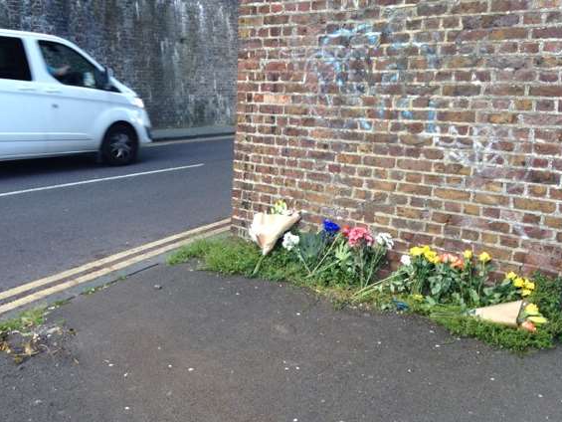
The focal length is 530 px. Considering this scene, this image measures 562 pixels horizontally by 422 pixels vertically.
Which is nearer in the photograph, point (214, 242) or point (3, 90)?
point (214, 242)

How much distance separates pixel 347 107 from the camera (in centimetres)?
440

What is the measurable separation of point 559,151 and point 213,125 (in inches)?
734

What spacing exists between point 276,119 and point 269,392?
265 centimetres

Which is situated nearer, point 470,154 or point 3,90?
point 470,154

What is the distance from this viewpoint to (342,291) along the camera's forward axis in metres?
4.23

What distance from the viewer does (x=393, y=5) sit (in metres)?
4.03

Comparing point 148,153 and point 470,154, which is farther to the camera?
point 148,153

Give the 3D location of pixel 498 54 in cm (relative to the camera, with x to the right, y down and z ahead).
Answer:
(147, -106, 364)

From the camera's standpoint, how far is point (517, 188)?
3742 mm

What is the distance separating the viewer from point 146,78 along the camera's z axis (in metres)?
18.2

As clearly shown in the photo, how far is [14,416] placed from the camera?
8.99 ft

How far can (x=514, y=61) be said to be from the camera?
3.59 meters

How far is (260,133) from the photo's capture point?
198 inches

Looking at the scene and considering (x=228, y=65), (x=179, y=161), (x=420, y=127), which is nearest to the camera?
(x=420, y=127)

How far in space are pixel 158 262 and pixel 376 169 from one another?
2.19 m

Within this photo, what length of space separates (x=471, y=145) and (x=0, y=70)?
25.1 feet

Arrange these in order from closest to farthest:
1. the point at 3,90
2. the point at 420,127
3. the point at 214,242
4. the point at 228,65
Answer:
1. the point at 420,127
2. the point at 214,242
3. the point at 3,90
4. the point at 228,65

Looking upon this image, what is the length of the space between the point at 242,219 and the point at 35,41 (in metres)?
5.98

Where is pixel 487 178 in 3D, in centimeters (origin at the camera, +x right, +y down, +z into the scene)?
(147, -23, 384)

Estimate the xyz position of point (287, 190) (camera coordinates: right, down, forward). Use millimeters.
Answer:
(63, -187, 4913)

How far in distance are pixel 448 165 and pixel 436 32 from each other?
0.96m

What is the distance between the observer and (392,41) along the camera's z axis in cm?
407
